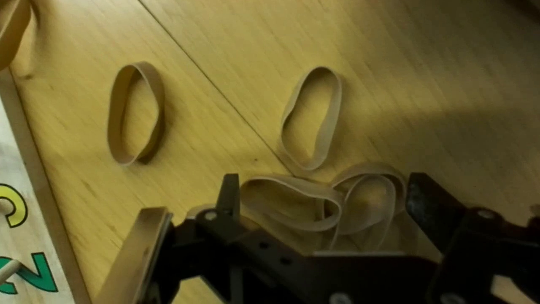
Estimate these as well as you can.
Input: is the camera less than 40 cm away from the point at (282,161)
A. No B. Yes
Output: B
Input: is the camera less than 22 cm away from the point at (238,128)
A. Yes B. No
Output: A
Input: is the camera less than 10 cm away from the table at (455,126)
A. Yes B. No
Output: B
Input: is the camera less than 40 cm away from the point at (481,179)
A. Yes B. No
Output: A
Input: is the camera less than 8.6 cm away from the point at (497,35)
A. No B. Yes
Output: A
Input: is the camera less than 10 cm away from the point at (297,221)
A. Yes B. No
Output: B
